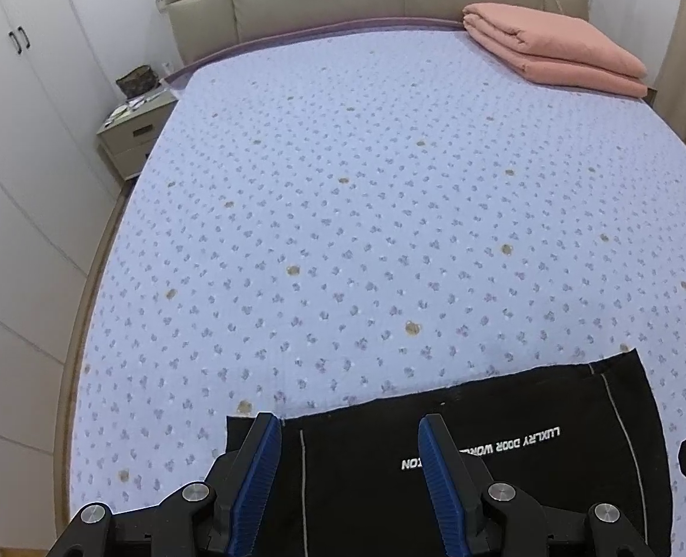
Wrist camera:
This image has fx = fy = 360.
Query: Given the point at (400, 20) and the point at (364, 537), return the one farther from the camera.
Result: The point at (400, 20) is farther.
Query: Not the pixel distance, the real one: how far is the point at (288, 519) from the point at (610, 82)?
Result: About 1418 millimeters apart.
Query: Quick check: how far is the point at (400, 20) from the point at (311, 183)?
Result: Approximately 1011 millimeters.
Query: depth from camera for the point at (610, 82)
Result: 833 millimeters or so.
